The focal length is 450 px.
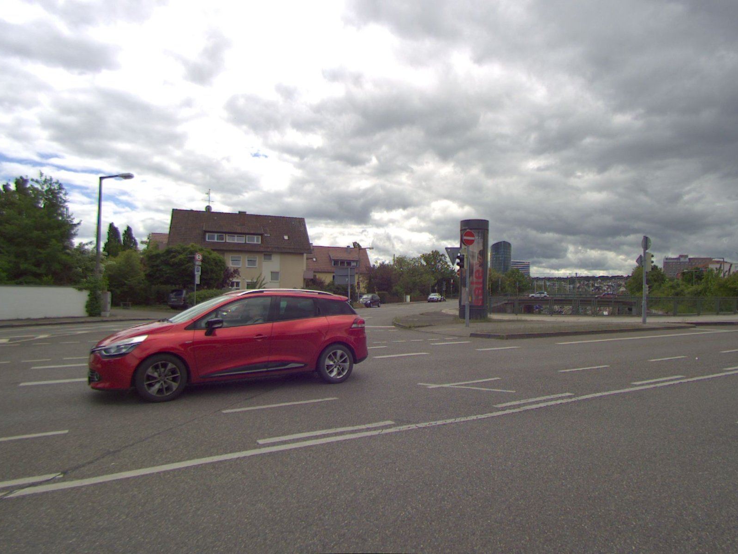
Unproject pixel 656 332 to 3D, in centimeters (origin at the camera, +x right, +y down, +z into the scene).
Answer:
(1055, 194, 1666)

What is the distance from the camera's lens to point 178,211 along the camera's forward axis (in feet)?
182

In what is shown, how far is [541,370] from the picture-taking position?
834cm

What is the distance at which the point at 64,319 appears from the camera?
71.4ft

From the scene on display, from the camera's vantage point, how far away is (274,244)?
179 feet

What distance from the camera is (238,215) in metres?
56.3

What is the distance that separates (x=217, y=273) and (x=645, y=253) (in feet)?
98.0

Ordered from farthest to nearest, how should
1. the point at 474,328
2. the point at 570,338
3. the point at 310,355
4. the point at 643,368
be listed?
the point at 474,328, the point at 570,338, the point at 643,368, the point at 310,355

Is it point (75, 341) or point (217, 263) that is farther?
point (217, 263)

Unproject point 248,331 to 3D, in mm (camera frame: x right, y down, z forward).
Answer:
(-1765, 774, 6671)

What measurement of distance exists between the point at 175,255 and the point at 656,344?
3184 centimetres

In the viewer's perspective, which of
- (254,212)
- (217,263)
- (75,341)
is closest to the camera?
(75,341)

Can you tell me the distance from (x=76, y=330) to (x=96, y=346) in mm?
6266

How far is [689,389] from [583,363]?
2.71 m

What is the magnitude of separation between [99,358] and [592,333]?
49.6 feet

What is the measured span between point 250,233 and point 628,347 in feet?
158

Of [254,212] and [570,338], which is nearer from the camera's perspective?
[570,338]

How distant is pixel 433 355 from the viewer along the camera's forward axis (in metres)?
10.1

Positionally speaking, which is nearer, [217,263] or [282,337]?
[282,337]

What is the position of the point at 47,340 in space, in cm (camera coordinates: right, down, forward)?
(-920, 173, 1298)

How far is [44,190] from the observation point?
980 inches

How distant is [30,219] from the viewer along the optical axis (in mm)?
23520

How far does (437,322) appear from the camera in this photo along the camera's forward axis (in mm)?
19713
